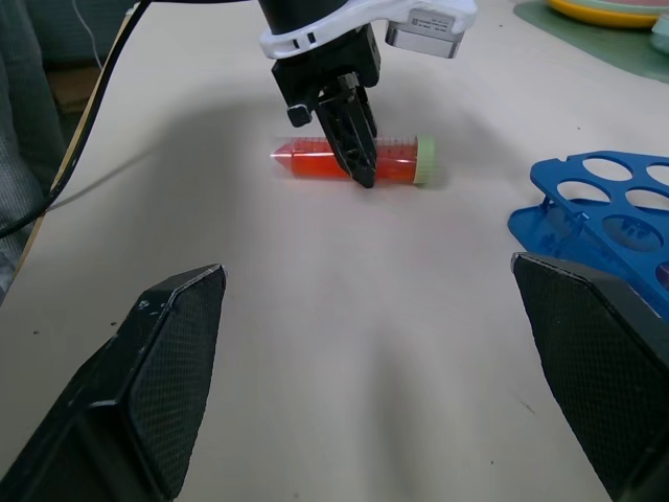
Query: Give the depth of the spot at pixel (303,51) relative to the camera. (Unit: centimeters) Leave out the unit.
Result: 22.7
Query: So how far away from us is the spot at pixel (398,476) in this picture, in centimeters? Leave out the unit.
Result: 15.9
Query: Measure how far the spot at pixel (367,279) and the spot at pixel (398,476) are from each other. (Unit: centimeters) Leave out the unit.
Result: 10.5
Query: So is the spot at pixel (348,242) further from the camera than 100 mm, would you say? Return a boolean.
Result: True
